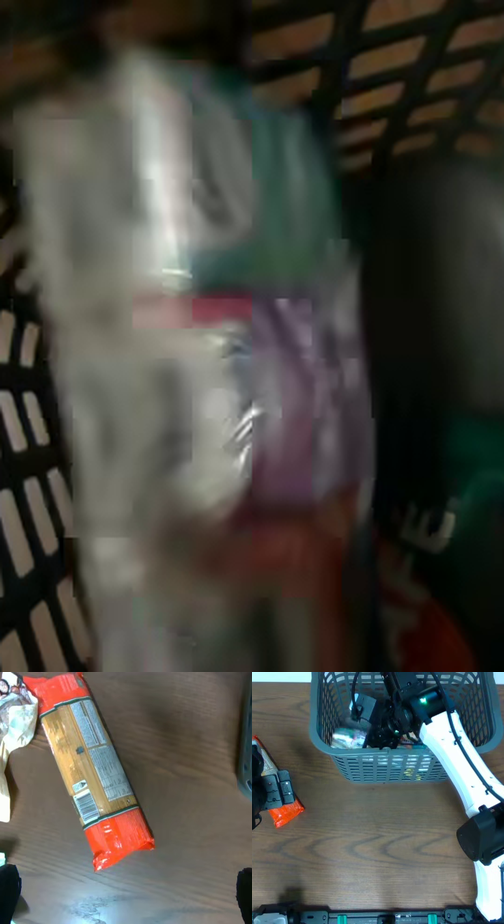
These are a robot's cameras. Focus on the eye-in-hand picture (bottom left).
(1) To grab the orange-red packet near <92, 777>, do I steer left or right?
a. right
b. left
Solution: b.
